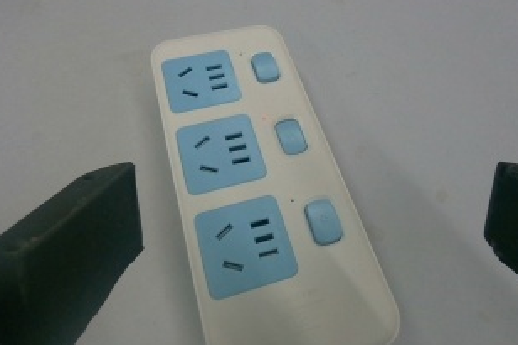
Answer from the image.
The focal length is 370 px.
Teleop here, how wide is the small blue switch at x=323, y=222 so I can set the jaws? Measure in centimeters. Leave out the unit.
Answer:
1.2
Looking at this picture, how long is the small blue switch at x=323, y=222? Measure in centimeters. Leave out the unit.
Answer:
1.8
